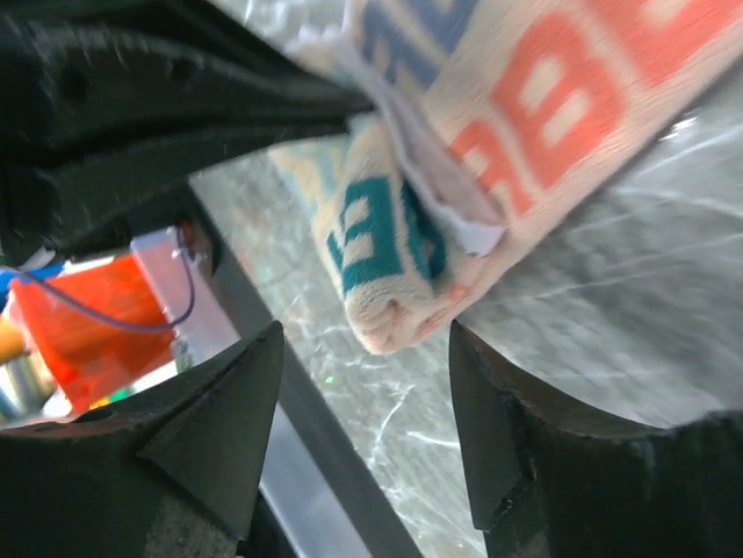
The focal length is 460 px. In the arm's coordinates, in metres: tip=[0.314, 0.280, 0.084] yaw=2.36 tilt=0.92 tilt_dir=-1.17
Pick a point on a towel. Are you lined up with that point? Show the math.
Towel: at (514, 104)
Where the gripper would land if it went straight down: (416, 307)
Offset right in the image ≈ 0.003 m
Offset up in the image ≈ 0.064 m
Image right, in the arm's axes = (cos(yaw), sin(yaw)) = (cos(2.36), sin(2.36)) = (-0.710, 0.704)
Image up, in the arm's axes = (-sin(yaw), cos(yaw)) = (-0.704, -0.710)
Move = offset right × image right + offset up × image up = 0.003 × (-0.710, 0.704) + 0.064 × (-0.704, -0.710) = (-0.047, -0.043) m
New position = tip + move = (0.314, 0.280) + (-0.047, -0.043) = (0.267, 0.237) m
Distance to move = √((-0.047)² + (-0.043)²) = 0.064 m
Lined up (within 0.02 m)? 0.064 ≥ 0.02, so no
